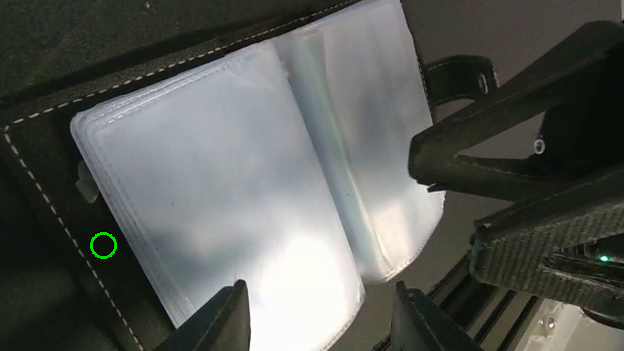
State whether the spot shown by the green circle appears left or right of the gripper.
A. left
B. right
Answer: A
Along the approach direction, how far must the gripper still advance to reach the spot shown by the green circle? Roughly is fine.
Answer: 9 millimetres.
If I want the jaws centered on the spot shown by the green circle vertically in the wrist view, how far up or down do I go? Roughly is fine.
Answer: Up: 10 millimetres.
